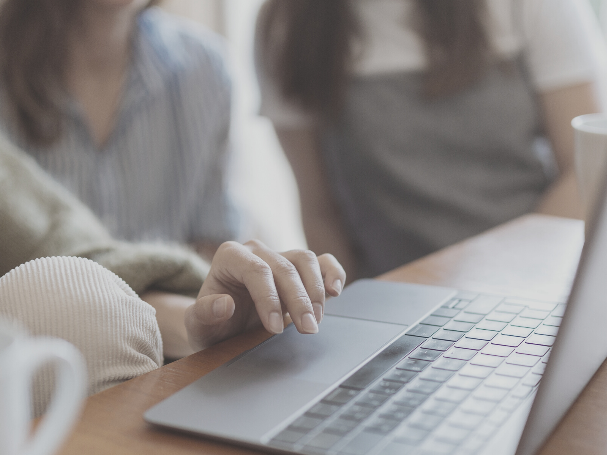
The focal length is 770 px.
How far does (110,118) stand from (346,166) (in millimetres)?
424

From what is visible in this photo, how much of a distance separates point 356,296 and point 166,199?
71cm

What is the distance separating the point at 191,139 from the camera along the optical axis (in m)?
1.29

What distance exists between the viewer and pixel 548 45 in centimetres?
132

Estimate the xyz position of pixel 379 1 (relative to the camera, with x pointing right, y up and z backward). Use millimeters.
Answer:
(133, 396, -1347)

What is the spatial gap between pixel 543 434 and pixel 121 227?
0.94 metres

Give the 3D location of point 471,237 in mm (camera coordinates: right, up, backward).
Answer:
(267, -16, -1238)

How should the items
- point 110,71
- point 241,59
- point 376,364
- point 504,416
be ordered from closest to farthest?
point 504,416 → point 376,364 → point 110,71 → point 241,59

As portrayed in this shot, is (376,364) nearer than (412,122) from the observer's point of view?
Yes

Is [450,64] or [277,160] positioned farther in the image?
[277,160]

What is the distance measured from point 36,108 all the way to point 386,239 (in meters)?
0.64

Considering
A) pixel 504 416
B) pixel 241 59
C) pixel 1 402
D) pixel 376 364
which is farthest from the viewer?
pixel 241 59

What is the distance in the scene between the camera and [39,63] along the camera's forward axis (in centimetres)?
114

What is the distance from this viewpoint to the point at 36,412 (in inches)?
17.8

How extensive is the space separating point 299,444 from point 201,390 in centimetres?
9

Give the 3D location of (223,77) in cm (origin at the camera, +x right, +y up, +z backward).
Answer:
(-14, 26, -134)

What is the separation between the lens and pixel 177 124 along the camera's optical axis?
128cm

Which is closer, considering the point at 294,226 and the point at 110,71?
the point at 110,71

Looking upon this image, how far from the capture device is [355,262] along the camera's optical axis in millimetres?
1469

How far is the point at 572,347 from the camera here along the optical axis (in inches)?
14.2

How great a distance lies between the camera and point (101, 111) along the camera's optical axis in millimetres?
1208

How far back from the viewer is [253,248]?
59 centimetres

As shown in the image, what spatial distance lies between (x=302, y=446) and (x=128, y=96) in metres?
0.94
